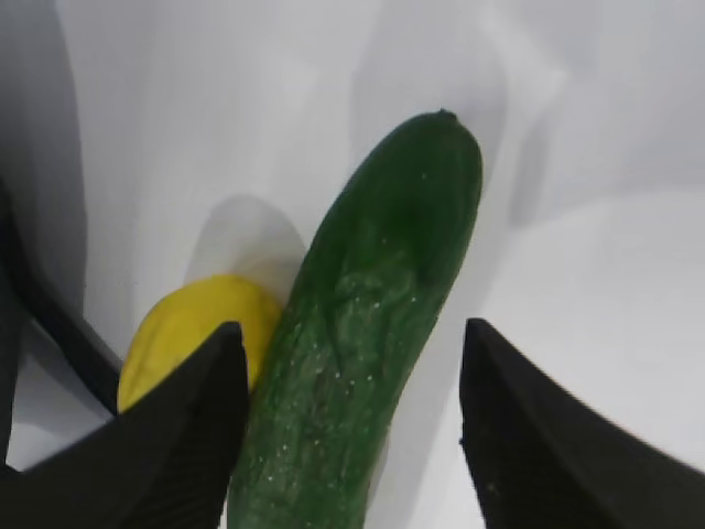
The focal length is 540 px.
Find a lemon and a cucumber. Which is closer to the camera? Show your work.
Lemon: at (182, 324), depth ≈ 18.4 cm
Cucumber: at (375, 320), depth ≈ 15.2 cm
Comparison: 15.2 < 18.4
Answer: cucumber
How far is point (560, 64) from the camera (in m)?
0.155
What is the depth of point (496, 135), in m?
0.166
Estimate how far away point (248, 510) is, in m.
0.181
